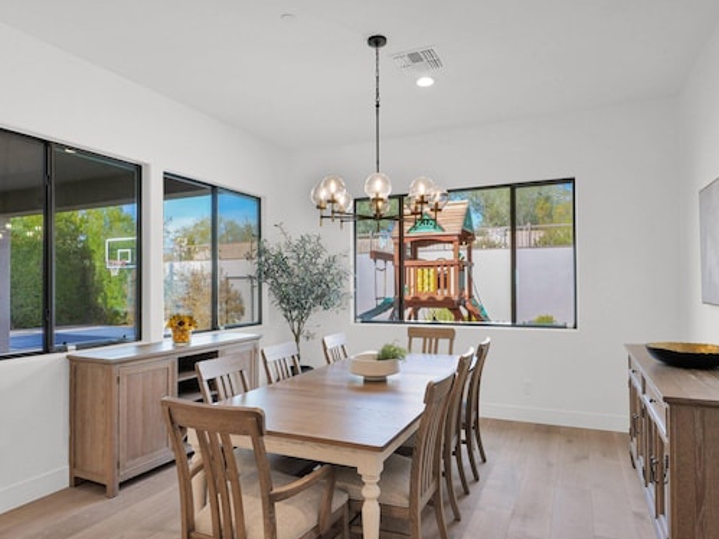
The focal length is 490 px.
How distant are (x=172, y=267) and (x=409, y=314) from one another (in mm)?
2582

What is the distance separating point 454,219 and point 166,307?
9.83 feet

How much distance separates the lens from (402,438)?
2.18 m

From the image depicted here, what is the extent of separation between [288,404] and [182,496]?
2.45 feet

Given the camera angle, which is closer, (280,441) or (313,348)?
(280,441)

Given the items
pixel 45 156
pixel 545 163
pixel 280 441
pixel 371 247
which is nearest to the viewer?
pixel 280 441

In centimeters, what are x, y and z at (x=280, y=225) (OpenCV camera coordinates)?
(-97, -53, 596)

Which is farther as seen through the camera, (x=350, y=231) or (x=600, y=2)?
(x=350, y=231)

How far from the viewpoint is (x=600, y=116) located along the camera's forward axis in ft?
15.3

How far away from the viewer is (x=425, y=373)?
328 cm

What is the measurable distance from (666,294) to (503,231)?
1.58 metres

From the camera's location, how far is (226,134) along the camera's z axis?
511cm

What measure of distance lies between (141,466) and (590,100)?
477 cm

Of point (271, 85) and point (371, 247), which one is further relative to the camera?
point (371, 247)

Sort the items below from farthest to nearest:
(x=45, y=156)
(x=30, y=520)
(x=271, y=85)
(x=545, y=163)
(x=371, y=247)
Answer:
(x=371, y=247)
(x=545, y=163)
(x=271, y=85)
(x=45, y=156)
(x=30, y=520)

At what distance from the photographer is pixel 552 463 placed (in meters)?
3.73

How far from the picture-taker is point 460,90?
420cm

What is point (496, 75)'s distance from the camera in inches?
154

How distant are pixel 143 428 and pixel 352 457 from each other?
2121mm

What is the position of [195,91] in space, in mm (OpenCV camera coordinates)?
(-1417, -1529, 4230)

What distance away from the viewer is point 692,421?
6.75 feet

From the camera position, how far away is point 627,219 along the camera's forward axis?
14.9ft

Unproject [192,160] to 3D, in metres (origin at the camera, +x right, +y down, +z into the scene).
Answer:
(-1.58, -1.03, 4.64)
